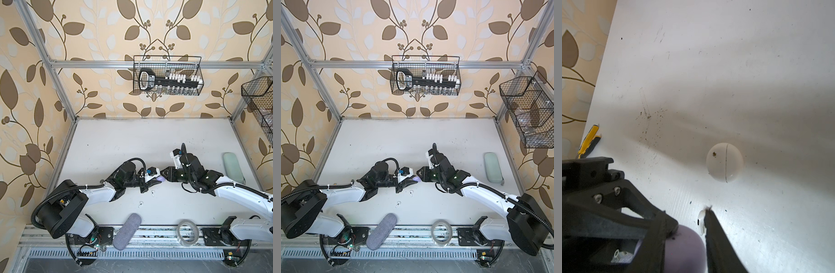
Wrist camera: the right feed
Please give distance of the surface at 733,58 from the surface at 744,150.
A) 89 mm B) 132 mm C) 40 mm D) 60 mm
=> B
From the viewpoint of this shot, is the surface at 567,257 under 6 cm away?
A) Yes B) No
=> B
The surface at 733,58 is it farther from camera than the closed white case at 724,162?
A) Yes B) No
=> A
